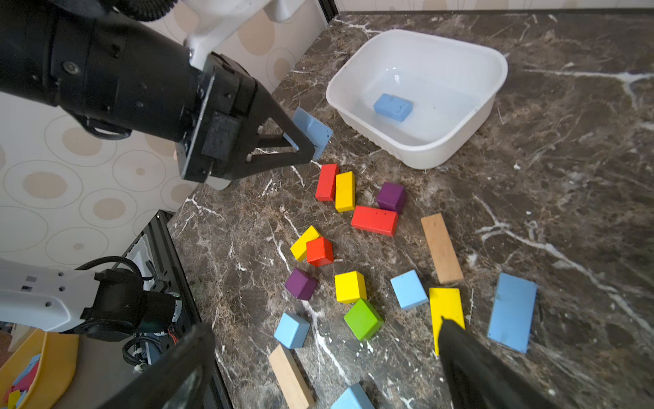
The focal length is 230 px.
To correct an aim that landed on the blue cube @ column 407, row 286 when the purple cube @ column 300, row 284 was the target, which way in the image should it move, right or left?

left

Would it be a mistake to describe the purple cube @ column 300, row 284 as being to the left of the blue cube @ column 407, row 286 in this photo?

no

